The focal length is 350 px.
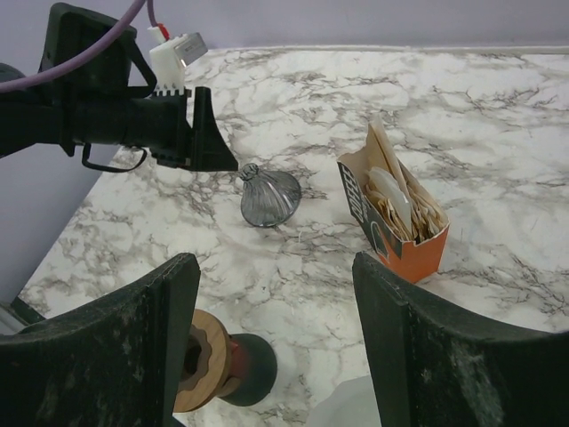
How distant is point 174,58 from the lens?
1.271 feet

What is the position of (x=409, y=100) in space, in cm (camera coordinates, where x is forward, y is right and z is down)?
(58.5, 20.6, -19.4)

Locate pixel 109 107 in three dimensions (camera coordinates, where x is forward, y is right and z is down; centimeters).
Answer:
(35.3, -18.1, -11.1)

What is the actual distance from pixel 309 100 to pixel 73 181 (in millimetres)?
571

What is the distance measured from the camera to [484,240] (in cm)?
44.2

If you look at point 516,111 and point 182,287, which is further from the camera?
point 516,111

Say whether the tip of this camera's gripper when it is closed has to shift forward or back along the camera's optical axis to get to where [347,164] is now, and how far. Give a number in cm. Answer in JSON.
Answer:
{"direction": "forward", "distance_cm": 26.5}

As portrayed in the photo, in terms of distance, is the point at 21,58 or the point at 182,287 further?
the point at 21,58

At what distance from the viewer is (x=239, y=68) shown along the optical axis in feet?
2.622

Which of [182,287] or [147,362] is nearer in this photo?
[147,362]

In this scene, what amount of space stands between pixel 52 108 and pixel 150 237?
36.7 cm

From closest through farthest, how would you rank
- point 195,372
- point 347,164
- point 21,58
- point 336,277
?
1. point 195,372
2. point 347,164
3. point 336,277
4. point 21,58

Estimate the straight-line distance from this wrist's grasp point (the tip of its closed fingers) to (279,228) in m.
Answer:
0.411

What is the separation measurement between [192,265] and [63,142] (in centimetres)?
27.8

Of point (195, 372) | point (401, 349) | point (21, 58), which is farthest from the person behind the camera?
point (21, 58)

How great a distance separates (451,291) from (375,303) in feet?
1.215

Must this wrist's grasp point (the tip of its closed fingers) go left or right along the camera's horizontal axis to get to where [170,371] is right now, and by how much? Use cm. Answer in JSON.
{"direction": "left", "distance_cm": 3.2}

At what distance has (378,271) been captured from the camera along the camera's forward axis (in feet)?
0.375

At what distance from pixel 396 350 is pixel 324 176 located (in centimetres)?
49.6

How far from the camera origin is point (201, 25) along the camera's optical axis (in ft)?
2.741

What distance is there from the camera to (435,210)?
13.82 inches

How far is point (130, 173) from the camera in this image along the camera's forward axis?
761mm

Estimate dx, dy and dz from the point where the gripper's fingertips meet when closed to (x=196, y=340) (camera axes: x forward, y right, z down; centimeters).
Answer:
(21.0, -8.8, 10.9)

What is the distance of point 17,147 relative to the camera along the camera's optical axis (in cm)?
30.8

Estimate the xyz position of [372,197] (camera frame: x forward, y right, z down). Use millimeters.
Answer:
(424, 103, -22)

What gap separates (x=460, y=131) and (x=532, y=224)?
175 millimetres

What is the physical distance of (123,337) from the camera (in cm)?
8.1
